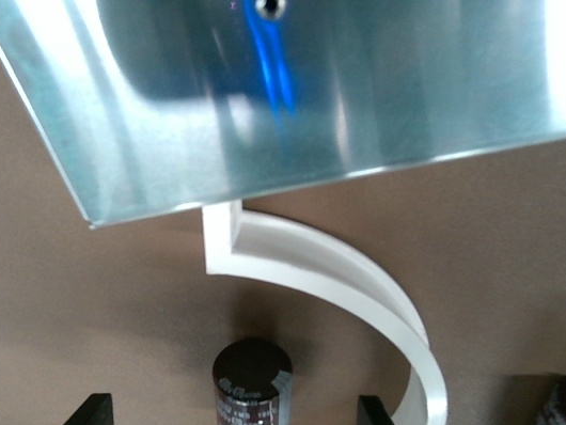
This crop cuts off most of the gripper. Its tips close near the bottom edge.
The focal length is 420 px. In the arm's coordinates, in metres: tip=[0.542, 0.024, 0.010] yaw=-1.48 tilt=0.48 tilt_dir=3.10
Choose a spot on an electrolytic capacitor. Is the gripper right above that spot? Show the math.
Electrolytic capacitor: pixel (251, 405)
Where the gripper would land: (234, 417)
Error right in the image ≈ 0.009 m
Error up in the image ≈ 0.020 m
Image right, in the arm's axes = (cos(yaw), sin(yaw)) = (cos(-1.48), sin(-1.48)) = (0.091, -0.996)
Image up, in the arm's axes = (-sin(yaw), cos(yaw)) = (0.996, 0.091)
Move = error right · image right + error up · image up = 0.009 · (0.091, -0.996) + 0.020 · (0.996, 0.091) = (0.021, -0.007) m
Target = tip + move = (0.542, 0.024) + (0.021, -0.007) = (0.563, 0.017) m
Length of the move = √(0.021² + (-0.007)²) = 0.022 m
Lined up (within 0.02 m)? 0.022 ≥ 0.02, so no
